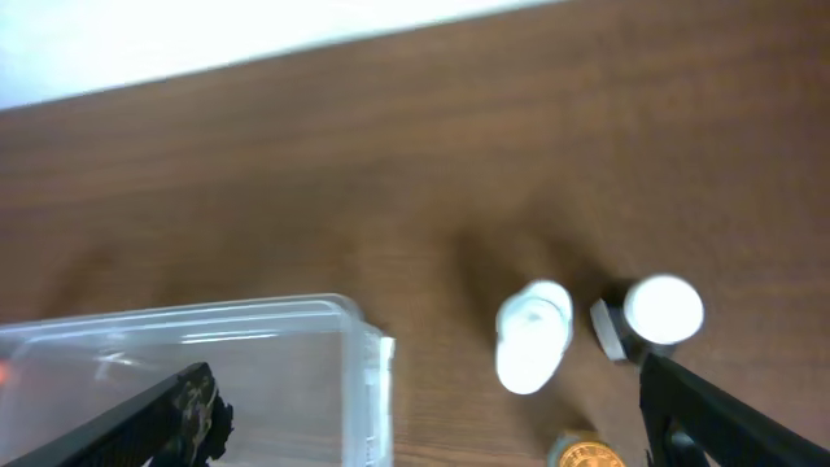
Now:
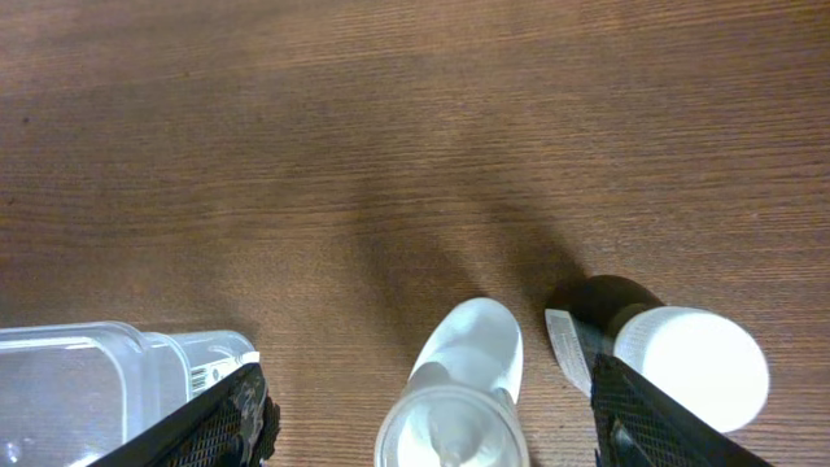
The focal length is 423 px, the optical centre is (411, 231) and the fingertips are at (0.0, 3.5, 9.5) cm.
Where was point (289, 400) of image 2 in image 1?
[409, 376]
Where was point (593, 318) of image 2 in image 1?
[614, 298]
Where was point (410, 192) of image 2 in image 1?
[492, 234]
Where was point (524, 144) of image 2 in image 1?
[573, 200]
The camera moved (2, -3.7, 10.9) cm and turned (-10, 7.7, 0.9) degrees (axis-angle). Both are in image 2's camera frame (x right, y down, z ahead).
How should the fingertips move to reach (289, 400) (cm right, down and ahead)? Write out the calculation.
In image 1: (409, 376)
Lens distortion: small
With the camera's turn undone = (409, 376) rotated by (10, -7.7, -0.9) degrees = (355, 299)
Shift in y = 299 − 400 = -101 px
Pixels from centre = 299 − 231 = 68 px
Depth = (focal length × move down − pixels from centre × move ahead) ÷ shift = (423 × (-3.7) − 68 × 10.9) ÷ (-101) = (-1565.1 − 741.2) ÷ (-101) = -2306.3 ÷ (-101) = 22.8 cm
Right of the camera = (x − centre x) × depth ÷ focal length = (289 − 411) × 22.8 ÷ 423 = -6.6 cm
Down from the camera = (y − centre y) × depth ÷ focal length = (400 − 231) × 22.8 ÷ 423 = 9.1 cm
Offset = (right, down, depth) − fingertips = (-6.6, 9.1, 22.8) − (0.0, 3.5, 9.5) = (-6.6, 5.6, 13.3) cm
Between the fingers? no
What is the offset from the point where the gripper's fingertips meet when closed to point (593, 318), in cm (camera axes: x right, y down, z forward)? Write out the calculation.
In image 1: (614, 298)
Lens distortion: small
With the camera's turn undone = (614, 298) rotated by (10, -7.7, -0.9) degrees = (546, 219)
Shift in y = 219 − 318 = -99 px
Pixels from centre = 219 − 231 = -12 px
Depth = (focal length × move down − pixels from centre × move ahead) ÷ shift = (423 × (-3.7) − (-12) × 10.9) ÷ (-99) = (-1565.1 − (-130.8)) ÷ (-99) = -1434.3 ÷ (-99) = 14.5 cm
Right of the camera = (x − centre x) × depth ÷ focal length = (593 − 411) × 14.5 ÷ 423 = 6.2 cm
Down from the camera = (y − centre y) × depth ÷ focal length = (318 − 231) × 14.5 ÷ 423 = 3.0 cm
Offset = (right, down, depth) − fingertips = (6.2, 3.0, 14.5) − (0.0, 3.5, 9.5) = (6.2, -0.5, 5.0) cm
Between the fingers? no
